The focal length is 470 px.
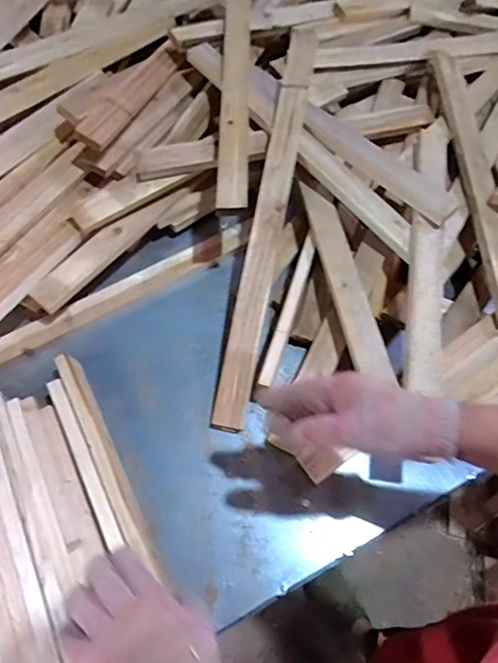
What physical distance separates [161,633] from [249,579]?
146 millimetres

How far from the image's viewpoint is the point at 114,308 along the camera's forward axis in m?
0.696

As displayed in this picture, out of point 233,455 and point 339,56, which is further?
point 339,56

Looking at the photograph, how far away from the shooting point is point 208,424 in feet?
1.998

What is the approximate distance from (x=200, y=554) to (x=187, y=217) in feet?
1.637

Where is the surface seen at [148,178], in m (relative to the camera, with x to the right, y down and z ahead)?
(-0.148, -0.224, 0.692)

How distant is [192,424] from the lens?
0.610m

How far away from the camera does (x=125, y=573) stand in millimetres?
456

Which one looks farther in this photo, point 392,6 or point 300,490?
point 392,6

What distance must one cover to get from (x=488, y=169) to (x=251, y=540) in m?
0.679

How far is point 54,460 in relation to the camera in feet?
1.784

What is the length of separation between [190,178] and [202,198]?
7.1 cm

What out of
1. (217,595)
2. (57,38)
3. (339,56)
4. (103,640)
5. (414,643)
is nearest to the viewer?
(103,640)

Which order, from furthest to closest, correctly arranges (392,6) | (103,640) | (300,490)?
1. (392,6)
2. (300,490)
3. (103,640)

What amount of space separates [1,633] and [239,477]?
0.945 feet

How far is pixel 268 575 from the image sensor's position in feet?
1.719

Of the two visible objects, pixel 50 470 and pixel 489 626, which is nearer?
pixel 50 470

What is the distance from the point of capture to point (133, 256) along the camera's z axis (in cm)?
76.1

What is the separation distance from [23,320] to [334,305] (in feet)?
1.479

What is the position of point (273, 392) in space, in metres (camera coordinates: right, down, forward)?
(0.023, 0.058, 0.444)

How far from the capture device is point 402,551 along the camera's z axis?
1276mm

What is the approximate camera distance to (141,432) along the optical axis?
60.4cm

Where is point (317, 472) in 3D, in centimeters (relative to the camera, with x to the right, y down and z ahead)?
(8.2, 17.1, 56.4)
